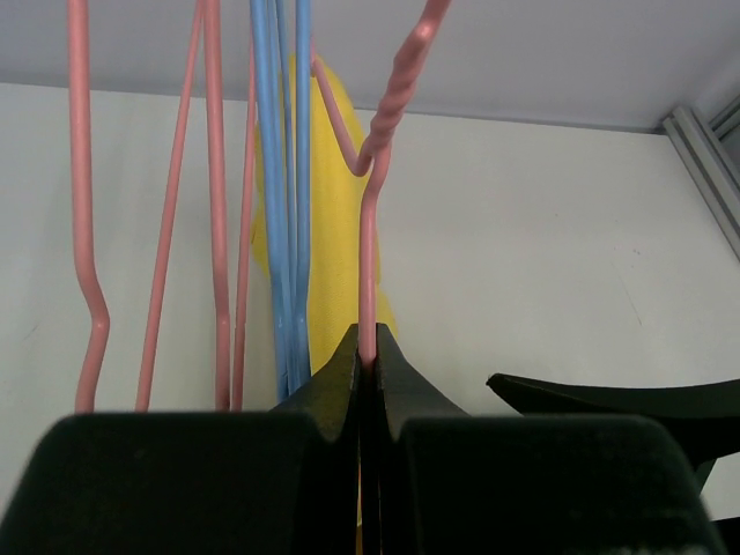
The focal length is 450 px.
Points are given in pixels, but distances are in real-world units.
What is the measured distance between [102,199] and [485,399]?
48.0 cm

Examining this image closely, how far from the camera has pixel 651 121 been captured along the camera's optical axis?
0.76 m

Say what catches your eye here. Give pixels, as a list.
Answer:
- pink hanger (370, 256)

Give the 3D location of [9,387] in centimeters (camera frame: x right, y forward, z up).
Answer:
(-33.0, 40.6, -9.7)

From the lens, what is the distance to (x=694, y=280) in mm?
612

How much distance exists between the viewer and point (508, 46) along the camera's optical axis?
0.60m

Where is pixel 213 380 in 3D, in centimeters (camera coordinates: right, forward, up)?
(-15.7, 44.0, -9.8)

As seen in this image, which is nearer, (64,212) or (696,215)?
(64,212)

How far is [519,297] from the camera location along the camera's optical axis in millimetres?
547

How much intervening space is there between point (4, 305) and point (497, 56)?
65.0 centimetres

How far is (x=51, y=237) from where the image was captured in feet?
1.56

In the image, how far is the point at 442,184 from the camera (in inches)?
23.92

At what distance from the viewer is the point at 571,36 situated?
0.60 m

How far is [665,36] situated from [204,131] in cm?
63.9

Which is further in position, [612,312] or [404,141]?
[404,141]

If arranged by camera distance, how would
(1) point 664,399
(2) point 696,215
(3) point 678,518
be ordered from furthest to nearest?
(2) point 696,215, (1) point 664,399, (3) point 678,518

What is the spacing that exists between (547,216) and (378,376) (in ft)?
1.89

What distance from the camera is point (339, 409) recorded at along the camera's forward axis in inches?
3.18
